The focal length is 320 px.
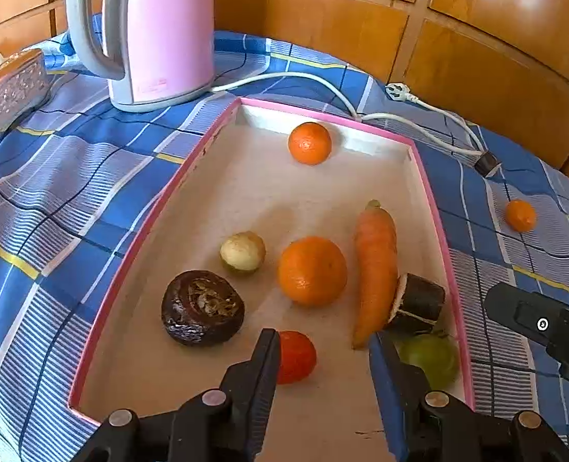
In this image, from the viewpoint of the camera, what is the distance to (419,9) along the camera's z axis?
0.36 metres

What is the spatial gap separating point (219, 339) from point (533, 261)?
30.0cm

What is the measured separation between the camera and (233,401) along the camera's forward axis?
7.6cm

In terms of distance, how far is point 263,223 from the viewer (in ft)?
0.73

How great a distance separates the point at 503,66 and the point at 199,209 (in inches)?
19.60

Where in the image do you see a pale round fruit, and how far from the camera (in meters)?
(242, 251), 0.178 meters

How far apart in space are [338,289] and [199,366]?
85 millimetres

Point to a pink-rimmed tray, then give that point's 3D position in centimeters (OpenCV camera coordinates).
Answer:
(334, 183), at (4.3, -4.1, 26.8)

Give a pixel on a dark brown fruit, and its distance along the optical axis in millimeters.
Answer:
[203, 308], 148 millimeters

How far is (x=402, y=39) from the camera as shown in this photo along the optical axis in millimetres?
405

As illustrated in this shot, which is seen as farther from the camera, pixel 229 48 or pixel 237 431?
pixel 229 48

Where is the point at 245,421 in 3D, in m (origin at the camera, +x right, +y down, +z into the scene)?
(-0.011, 0.048, 0.070)

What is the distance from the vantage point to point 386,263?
18.2 centimetres

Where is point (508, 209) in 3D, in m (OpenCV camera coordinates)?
(0.239, -0.028, 0.279)

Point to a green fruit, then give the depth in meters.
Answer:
(432, 357), 0.139 meters

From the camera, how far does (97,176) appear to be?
245 millimetres

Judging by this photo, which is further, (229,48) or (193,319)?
(229,48)

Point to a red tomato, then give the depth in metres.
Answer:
(296, 357), 0.140 metres

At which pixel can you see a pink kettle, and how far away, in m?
(151, 10), 0.249 m

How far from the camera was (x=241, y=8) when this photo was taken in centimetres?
42.3

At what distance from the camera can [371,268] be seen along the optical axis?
0.595ft

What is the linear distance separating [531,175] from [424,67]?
0.24 meters

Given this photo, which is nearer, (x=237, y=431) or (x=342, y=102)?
(x=237, y=431)
